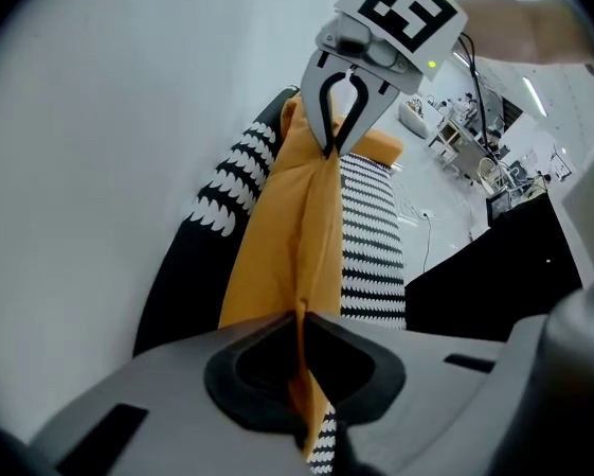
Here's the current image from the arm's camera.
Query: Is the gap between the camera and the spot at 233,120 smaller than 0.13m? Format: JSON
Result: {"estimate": false}
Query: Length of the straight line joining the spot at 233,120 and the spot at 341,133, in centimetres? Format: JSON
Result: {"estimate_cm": 22.4}
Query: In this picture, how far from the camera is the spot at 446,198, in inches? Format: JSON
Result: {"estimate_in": 62.1}
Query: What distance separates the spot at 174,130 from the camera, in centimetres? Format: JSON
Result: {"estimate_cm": 13.7}
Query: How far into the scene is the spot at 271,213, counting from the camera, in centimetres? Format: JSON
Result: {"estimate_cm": 14.9}
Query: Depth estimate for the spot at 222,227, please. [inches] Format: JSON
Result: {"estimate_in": 9.6}
